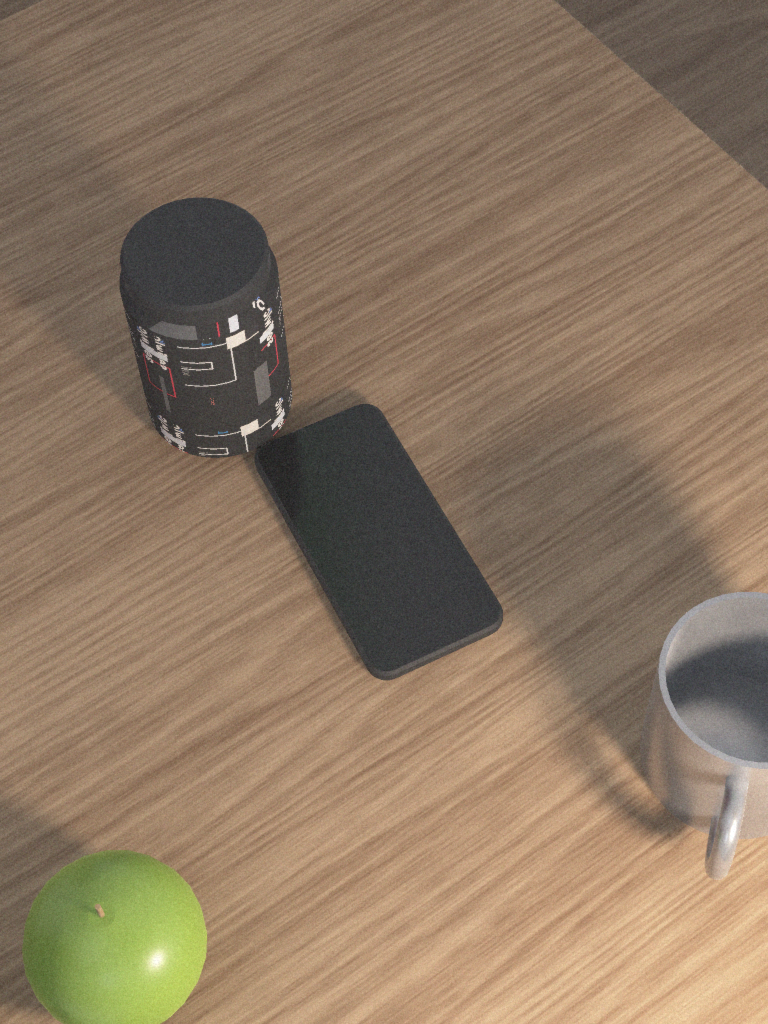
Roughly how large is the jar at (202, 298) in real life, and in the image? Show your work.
Physical size ≈ 14.3 cm
Edges: (180, 200), (239, 454)
Size in pixels = √((239 - 180)² + (454 - 200)²) = 261 px
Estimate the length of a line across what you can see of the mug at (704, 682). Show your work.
Physical size ≈ 11.2 cm
Edges: (704, 601), (704, 832)
Size in pixels = 832 - 601 = 231 px
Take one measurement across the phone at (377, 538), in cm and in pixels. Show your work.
Physical size ≈ 7.6 cm
Edges: (315, 573), (439, 505)
Size in pixels = √((439 - 315)² + (573 - 505)²) = 141 px
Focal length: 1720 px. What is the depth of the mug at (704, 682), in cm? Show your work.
Depth = focal length × physical size / size in pixels = 1720 × 11.2 / 231 = 83.4 cm
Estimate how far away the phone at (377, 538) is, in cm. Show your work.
Depth = focal length × physical size / size in pixels = 1720 × 7.6 / 141 = 92.7 cm
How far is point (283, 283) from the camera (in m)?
1.000
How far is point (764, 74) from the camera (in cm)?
200.8
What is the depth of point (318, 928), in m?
0.795
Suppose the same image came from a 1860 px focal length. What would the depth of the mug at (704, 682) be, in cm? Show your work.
Depth = focal length × physical size / size in pixels = 1860 × 11.2 / 231 = 90.2 cm
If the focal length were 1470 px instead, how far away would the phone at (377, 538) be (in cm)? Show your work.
Depth = focal length × physical size / size in pixels = 1470 × 7.6 / 141 = 79.2 cm
